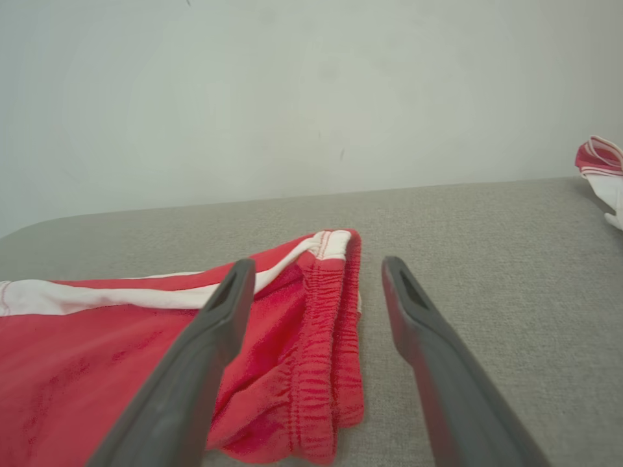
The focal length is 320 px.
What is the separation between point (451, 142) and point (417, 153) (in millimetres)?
53

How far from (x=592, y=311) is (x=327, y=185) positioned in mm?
451

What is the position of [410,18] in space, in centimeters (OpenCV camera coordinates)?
(13.4, -29.1, 43.7)

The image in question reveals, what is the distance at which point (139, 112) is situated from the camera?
1.971 ft

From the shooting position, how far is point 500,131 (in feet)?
1.551

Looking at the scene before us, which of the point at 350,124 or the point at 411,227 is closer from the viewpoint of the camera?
the point at 411,227

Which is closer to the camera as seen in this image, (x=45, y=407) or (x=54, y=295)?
(x=45, y=407)

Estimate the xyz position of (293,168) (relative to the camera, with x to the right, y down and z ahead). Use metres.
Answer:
(-0.031, -0.116, 0.582)

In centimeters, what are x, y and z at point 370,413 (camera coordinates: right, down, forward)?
(3.0, 9.1, 15.1)

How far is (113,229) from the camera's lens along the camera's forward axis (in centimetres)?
42.4

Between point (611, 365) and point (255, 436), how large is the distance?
0.180m

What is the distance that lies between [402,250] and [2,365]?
1.023 feet

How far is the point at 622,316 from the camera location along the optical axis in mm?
164

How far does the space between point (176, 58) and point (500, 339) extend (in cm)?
60.0

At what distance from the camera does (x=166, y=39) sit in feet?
1.736

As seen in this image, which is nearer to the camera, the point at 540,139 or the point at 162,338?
the point at 162,338

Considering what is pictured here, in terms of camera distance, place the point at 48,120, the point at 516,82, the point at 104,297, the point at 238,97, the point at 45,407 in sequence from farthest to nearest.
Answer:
the point at 48,120 → the point at 238,97 → the point at 516,82 → the point at 104,297 → the point at 45,407

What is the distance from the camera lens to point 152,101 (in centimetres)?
58.5

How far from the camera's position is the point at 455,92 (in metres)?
0.464

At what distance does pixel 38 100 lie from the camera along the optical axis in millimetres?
637

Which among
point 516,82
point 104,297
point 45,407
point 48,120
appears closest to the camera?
point 45,407

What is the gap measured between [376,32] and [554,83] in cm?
25.8

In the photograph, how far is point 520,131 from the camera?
465mm
